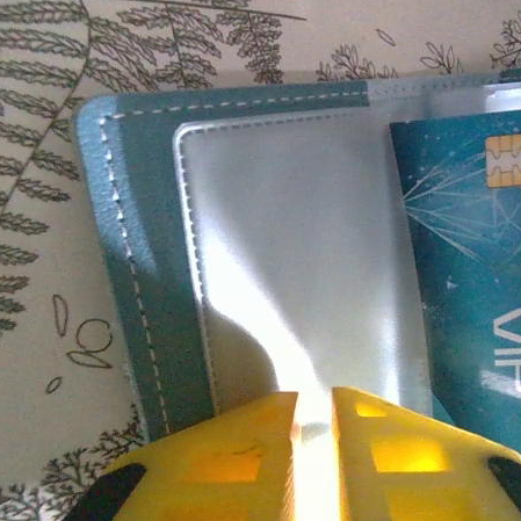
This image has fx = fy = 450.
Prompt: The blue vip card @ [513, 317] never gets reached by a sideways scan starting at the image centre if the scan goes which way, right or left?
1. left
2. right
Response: 1

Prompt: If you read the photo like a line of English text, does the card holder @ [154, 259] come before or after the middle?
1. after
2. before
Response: 2

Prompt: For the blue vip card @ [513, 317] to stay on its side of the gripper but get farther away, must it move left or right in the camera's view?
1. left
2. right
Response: 2

